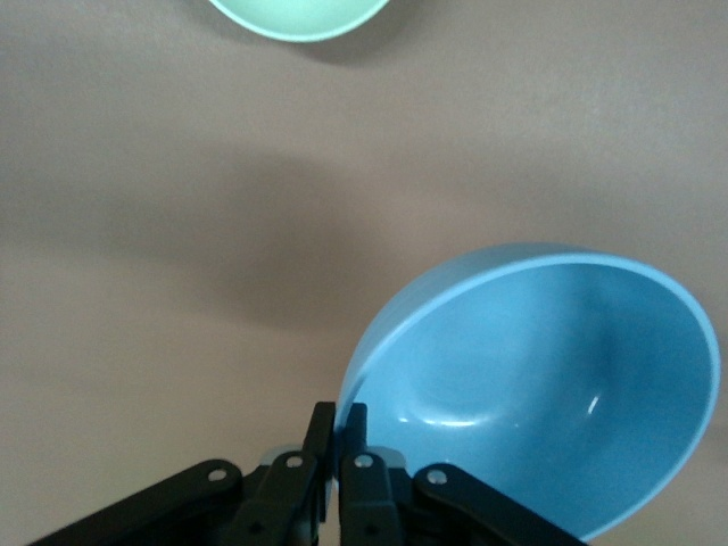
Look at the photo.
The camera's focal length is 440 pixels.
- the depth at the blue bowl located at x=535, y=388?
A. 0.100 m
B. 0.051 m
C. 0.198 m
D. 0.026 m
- C. 0.198 m
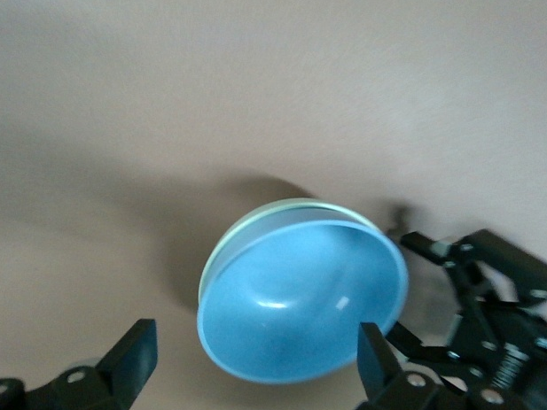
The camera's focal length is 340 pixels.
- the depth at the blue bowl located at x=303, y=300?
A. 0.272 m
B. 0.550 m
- A. 0.272 m
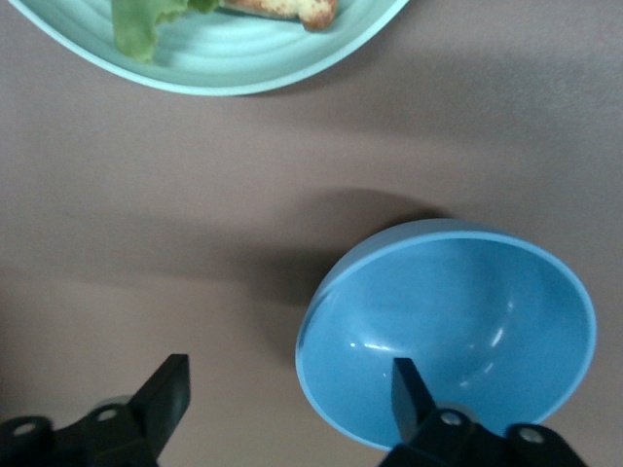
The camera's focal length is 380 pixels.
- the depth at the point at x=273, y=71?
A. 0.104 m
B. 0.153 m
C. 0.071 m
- B. 0.153 m
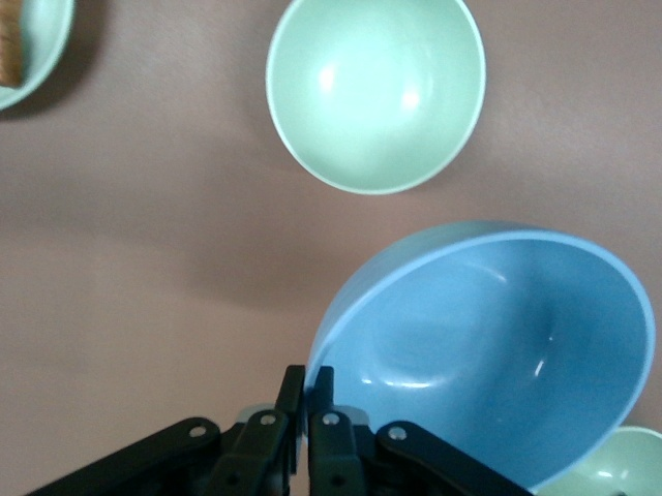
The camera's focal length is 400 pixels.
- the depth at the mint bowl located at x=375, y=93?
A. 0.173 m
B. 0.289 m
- B. 0.289 m
